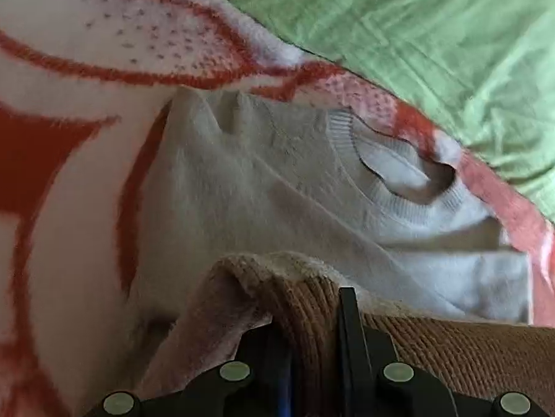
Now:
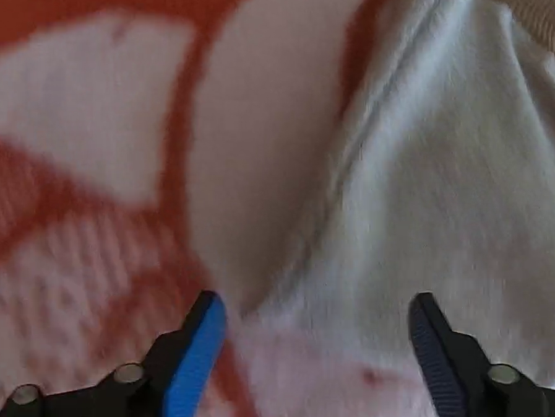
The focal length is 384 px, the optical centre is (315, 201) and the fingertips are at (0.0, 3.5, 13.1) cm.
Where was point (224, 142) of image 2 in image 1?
[50, 296]
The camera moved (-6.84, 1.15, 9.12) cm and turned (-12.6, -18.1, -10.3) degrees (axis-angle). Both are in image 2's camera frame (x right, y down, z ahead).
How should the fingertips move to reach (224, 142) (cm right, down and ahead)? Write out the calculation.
Same point in image 1: (50, 296)
Lens distortion: too large to triangulate
Estimated depth ≈ 16.8 cm
Right of the camera ≈ -4.1 cm
Down from the camera ≈ -2.7 cm
From the fingertips = (right, down, depth) - fingertips = (-4.1, -2.7, 16.8) - (0.0, 3.5, 13.1) = (-4.1, -6.2, 3.7) cm
Between the fingers? no
